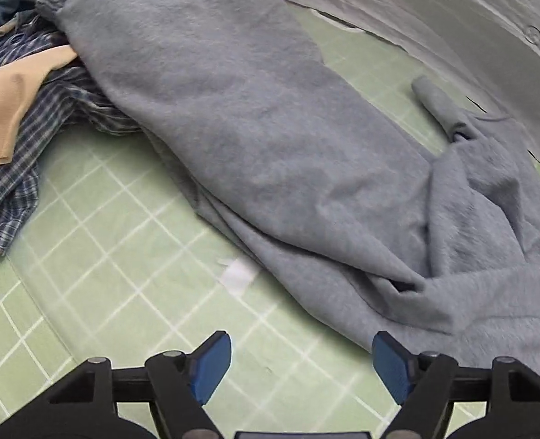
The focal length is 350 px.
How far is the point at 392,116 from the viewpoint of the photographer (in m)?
0.368

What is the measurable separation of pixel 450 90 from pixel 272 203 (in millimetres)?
371

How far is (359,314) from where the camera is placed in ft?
0.720

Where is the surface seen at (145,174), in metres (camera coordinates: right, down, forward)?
(-0.103, -0.038, 0.272)

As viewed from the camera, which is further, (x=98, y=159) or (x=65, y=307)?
(x=98, y=159)

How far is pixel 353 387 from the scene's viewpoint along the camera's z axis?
0.212 m

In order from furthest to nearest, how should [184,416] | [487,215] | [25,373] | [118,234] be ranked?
1. [487,215]
2. [118,234]
3. [25,373]
4. [184,416]

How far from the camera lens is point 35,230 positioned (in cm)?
23.0

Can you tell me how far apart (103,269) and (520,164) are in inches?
20.14

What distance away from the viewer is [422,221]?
27.9 cm

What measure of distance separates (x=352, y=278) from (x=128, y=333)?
159 millimetres

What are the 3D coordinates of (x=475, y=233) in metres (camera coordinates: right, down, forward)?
(0.183, 0.009, 0.269)

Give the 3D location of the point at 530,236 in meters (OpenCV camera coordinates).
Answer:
(0.280, 0.011, 0.296)

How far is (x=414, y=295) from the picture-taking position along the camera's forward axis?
8.67 inches

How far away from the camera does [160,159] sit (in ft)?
0.923

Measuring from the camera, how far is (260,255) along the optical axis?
236 millimetres

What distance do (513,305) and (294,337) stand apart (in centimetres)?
19.8

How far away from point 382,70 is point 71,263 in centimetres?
42.5

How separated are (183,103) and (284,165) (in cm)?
9.3

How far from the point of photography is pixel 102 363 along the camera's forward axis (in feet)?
0.277

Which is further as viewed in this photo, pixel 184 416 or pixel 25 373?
pixel 25 373

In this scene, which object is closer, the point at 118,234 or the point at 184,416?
the point at 184,416

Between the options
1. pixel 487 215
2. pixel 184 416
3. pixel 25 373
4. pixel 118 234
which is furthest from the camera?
pixel 487 215
